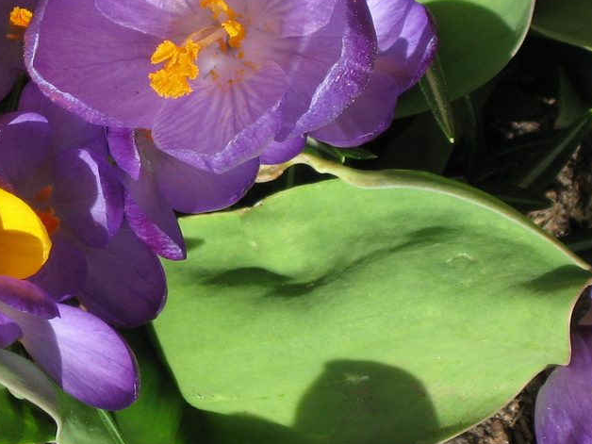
[request] What distance separates the broad green tulip leaf @ column 355, row 322 from the camera? Measure in centimetres.
[reply] About 21.6 cm from the camera.
